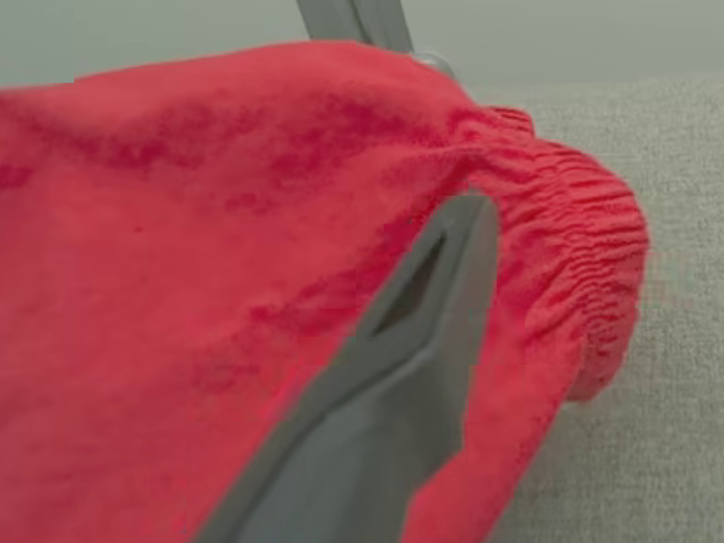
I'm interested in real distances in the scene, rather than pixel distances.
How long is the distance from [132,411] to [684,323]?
0.128m

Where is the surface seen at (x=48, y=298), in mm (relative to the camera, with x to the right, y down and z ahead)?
(-63, 5, 214)

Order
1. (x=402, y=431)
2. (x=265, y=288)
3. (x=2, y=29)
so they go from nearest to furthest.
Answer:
1. (x=402, y=431)
2. (x=265, y=288)
3. (x=2, y=29)

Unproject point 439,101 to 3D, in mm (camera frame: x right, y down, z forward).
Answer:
(15, -33, 173)

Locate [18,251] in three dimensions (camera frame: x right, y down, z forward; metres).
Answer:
(-0.071, -0.006, 0.220)

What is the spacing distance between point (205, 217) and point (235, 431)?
0.045 metres

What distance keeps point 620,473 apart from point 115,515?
10.1 cm

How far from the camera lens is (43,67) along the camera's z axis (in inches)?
29.52

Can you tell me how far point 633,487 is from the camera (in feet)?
0.633

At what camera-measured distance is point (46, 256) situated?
0.216 m

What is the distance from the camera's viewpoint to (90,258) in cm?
21.2

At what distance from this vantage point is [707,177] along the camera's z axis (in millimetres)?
269

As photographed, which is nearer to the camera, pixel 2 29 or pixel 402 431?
pixel 402 431

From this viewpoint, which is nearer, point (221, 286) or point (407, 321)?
point (407, 321)

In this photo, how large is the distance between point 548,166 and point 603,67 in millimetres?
509

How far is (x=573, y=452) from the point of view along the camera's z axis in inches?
8.06

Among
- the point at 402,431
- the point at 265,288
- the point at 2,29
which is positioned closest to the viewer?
the point at 402,431

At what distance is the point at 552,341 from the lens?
0.495 ft

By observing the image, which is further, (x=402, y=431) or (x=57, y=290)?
(x=57, y=290)

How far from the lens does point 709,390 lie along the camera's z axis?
0.671 ft

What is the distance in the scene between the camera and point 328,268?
184mm

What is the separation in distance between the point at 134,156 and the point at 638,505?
132mm

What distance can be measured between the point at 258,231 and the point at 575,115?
0.172 metres
